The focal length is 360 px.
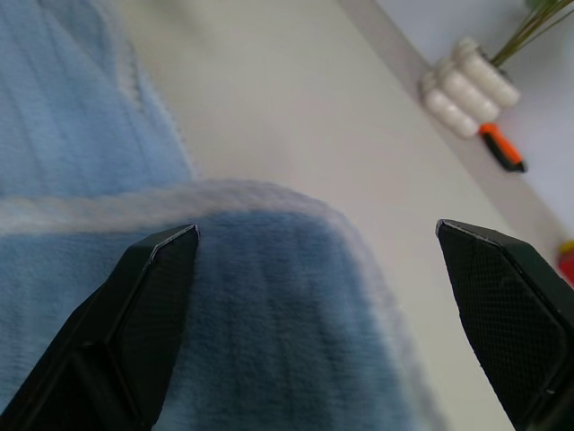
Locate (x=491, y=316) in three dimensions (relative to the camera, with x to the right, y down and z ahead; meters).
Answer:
(0.045, 0.022, 0.076)

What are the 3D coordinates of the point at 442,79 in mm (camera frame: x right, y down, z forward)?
(204, -174, 452)

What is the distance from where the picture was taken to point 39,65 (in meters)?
0.136

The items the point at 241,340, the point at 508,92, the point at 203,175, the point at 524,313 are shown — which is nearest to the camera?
the point at 524,313

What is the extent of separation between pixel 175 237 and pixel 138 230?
3.4 cm

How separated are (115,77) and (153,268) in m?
0.121

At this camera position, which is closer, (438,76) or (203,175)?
(203,175)

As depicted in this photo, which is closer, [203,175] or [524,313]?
[524,313]

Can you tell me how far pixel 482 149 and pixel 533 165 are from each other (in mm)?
88

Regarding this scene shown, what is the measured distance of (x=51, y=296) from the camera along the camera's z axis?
93 mm

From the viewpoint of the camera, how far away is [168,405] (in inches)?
3.33

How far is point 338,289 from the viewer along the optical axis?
0.391 feet

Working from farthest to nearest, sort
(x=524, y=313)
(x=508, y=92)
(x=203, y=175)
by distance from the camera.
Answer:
(x=508, y=92)
(x=203, y=175)
(x=524, y=313)

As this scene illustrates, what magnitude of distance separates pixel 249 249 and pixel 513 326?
0.247 feet

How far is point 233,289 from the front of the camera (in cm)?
10.9

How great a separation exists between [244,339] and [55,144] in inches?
3.63

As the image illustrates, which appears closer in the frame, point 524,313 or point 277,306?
point 524,313

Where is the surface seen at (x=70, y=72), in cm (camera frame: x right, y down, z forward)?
(-8.6, -5.8, 14.2)

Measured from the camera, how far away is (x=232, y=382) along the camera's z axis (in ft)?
0.309

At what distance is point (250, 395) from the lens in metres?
0.094

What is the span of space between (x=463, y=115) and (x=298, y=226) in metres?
0.445

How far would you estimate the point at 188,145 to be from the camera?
16.7 cm

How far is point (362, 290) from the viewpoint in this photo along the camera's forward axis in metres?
0.123
